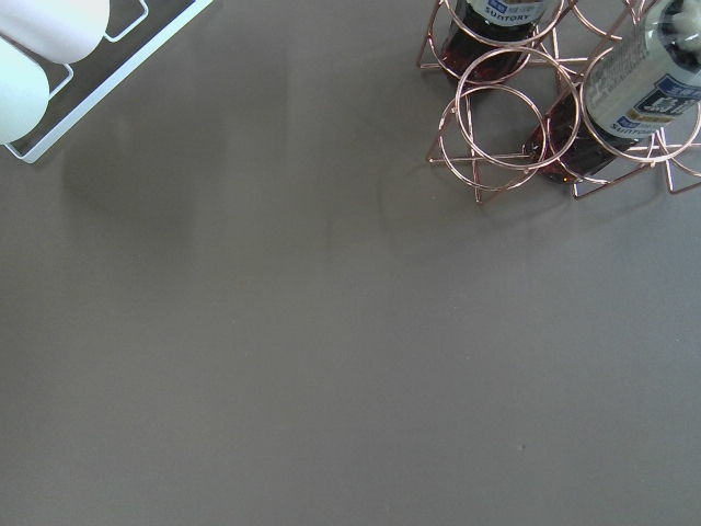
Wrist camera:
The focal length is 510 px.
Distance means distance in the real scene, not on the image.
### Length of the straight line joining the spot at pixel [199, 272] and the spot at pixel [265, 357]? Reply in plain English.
Just about 9.3 cm.

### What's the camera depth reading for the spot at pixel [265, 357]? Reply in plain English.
It's 43.5 cm away.

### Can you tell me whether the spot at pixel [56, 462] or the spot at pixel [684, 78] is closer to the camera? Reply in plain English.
It looks like the spot at pixel [684, 78] is nearer.

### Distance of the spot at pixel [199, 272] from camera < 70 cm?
yes

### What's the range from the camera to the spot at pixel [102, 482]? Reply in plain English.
Roughly 41.9 cm from the viewpoint.

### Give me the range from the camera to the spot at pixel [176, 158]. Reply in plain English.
About 45.0 cm from the camera.

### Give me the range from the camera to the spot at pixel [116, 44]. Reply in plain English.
45.1 cm, roughly.

